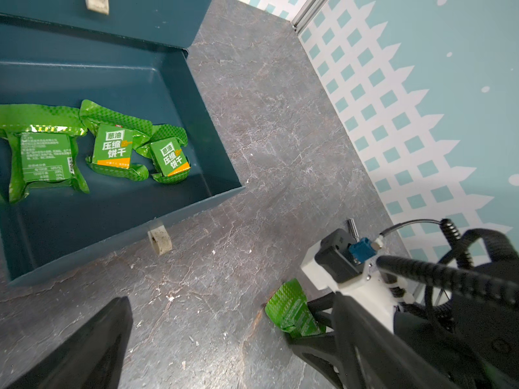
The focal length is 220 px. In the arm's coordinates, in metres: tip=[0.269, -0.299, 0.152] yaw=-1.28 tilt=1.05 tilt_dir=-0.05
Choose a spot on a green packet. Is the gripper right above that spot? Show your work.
Green packet: pixel (286, 310)
Going straight down, the gripper lands at: (151, 311)
Gap right in the image ≈ 0.157 m
Gap up in the image ≈ 0.001 m
Image right, in the arm's axes = (cos(yaw), sin(yaw)) = (cos(-1.28), sin(-1.28)) = (0.287, -0.958)
Image up, in the arm's axes = (-sin(yaw), cos(yaw)) = (0.958, 0.287)
Move = gap right × image right + gap up × image up = 0.157 × (0.287, -0.958) + 0.001 × (0.958, 0.287) = (0.046, -0.150) m
Target = tip + move = (0.269, -0.299) + (0.046, -0.150) = (0.315, -0.449) m
Length of the move = √(0.046² + (-0.150)²) = 0.157 m
Lined up (within 0.02 m)? 0.157 ≥ 0.02, so no
